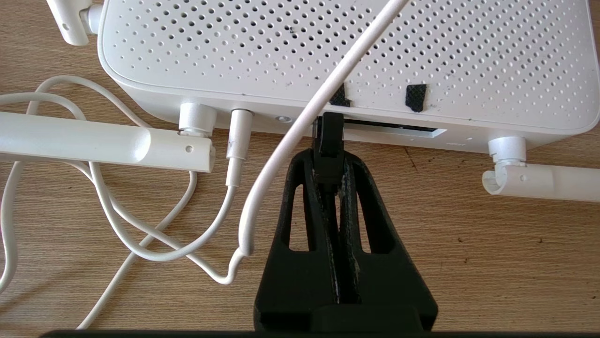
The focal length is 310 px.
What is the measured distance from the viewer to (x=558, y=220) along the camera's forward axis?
0.163 m

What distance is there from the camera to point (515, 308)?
0.500 feet

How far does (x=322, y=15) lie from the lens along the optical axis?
0.123m

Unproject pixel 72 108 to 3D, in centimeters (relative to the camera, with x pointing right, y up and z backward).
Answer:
(-10.3, 2.9, -13.6)

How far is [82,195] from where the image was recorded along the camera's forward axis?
13.9 centimetres

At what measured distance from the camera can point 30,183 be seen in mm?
138

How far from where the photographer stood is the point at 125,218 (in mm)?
131

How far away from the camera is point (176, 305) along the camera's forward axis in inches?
5.34

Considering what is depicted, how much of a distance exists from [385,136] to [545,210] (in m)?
0.103

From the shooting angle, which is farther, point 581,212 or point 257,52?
point 581,212

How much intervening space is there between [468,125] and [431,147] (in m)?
0.026

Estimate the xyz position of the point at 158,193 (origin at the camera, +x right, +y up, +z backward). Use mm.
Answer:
(-67, -10, -142)

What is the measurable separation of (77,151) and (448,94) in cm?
14.6

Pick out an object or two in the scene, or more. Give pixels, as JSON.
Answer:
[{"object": "ethernet cable", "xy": [301, 125]}]

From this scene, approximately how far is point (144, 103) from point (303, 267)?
0.320 feet

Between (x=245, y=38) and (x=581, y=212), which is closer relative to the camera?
(x=245, y=38)

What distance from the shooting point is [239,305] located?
0.139m
